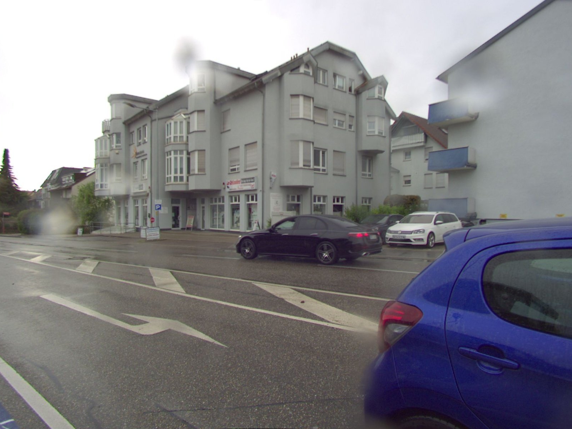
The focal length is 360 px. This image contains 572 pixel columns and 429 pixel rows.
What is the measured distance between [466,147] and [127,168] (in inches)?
1062

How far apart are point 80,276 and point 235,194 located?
625 inches

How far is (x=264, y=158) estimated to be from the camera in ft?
72.1

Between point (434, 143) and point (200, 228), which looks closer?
point (200, 228)

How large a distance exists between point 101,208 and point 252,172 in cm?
2510

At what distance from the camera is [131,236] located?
2651cm

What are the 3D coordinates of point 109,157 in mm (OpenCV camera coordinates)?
(-16836, -5282, 32973)

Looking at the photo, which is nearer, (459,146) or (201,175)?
(459,146)

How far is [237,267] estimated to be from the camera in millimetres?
10041

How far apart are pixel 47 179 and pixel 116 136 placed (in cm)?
5476

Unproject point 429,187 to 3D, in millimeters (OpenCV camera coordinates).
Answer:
(15114, -2797, 38970)

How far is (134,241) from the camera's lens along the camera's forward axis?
908 inches

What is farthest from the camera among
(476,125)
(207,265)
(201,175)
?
(201,175)

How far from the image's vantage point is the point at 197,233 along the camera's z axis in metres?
26.5

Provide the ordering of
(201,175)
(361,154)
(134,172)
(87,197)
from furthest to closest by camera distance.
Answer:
1. (87,197)
2. (134,172)
3. (361,154)
4. (201,175)

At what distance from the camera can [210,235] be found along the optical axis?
81.3ft

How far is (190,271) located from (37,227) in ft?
122

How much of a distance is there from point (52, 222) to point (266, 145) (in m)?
33.8

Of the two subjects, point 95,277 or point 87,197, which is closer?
point 95,277

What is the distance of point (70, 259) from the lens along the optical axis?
12.9m

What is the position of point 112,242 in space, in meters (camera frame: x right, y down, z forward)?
(-11.58, 1.80, 23.10)

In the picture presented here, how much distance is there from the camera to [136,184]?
30.6 metres

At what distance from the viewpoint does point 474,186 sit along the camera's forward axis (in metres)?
20.4
